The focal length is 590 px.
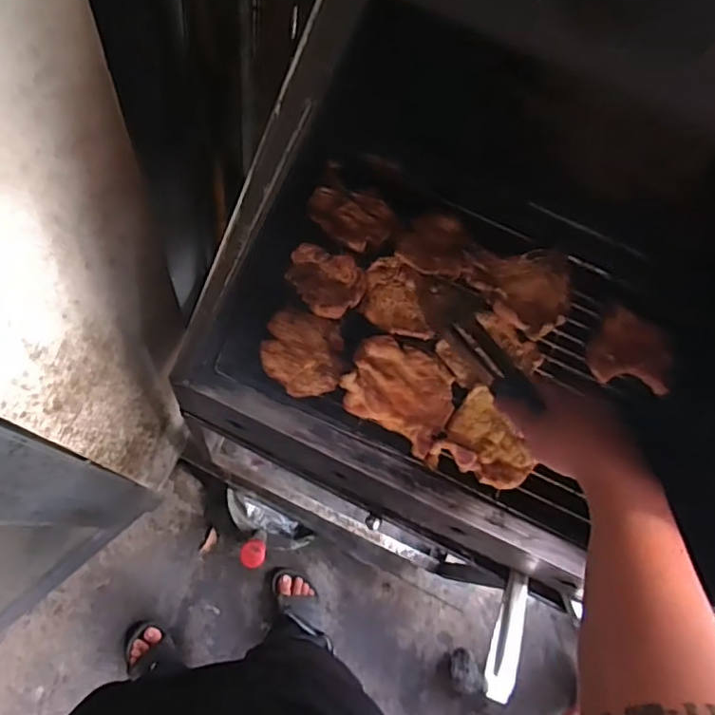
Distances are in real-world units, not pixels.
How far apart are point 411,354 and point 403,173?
24.2 centimetres

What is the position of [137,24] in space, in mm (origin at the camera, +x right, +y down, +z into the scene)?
(-248, -368, 648)

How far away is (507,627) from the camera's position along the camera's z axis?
780 millimetres

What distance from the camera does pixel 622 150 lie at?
70.9 centimetres

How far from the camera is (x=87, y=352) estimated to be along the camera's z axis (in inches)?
21.99

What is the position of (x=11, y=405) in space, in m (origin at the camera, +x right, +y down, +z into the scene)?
(-0.292, 0.041, 0.457)

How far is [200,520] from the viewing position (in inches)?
56.27

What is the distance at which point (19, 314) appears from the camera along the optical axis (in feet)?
1.34

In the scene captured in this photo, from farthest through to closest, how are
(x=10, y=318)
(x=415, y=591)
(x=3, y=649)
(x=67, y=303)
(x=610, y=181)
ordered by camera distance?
(x=415, y=591) → (x=3, y=649) → (x=610, y=181) → (x=67, y=303) → (x=10, y=318)

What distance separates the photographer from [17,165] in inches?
13.17

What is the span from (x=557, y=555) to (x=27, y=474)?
571 millimetres

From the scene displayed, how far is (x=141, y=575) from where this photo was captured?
1338 mm

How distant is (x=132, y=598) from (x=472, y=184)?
118.7cm

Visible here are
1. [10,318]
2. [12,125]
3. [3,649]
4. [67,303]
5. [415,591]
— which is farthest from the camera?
[415,591]

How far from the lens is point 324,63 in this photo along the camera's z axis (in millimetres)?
228

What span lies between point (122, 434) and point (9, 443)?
38.4 centimetres

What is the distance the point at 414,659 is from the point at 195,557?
612 millimetres

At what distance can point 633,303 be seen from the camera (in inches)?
31.30

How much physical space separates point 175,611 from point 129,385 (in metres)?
0.88

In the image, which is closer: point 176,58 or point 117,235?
point 117,235

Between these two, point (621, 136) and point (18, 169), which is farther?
point (621, 136)

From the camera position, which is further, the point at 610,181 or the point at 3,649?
the point at 3,649

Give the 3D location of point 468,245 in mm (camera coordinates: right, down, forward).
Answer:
(130, -135, 759)
